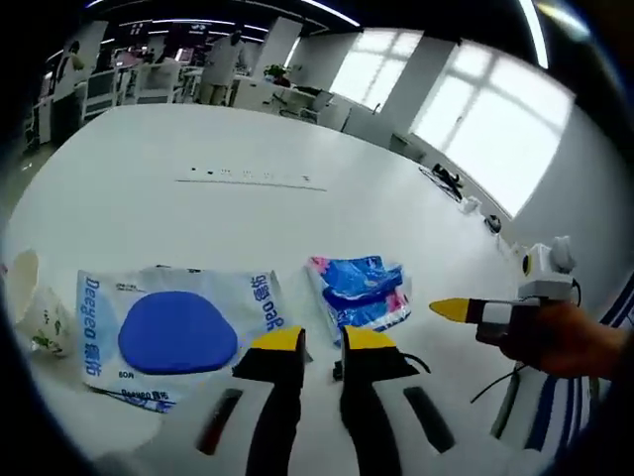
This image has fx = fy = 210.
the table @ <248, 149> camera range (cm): 43.7
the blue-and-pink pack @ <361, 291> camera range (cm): 23.5
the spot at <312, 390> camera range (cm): 15.2
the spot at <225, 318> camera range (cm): 15.9
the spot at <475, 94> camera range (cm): 157.0
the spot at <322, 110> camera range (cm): 268.3
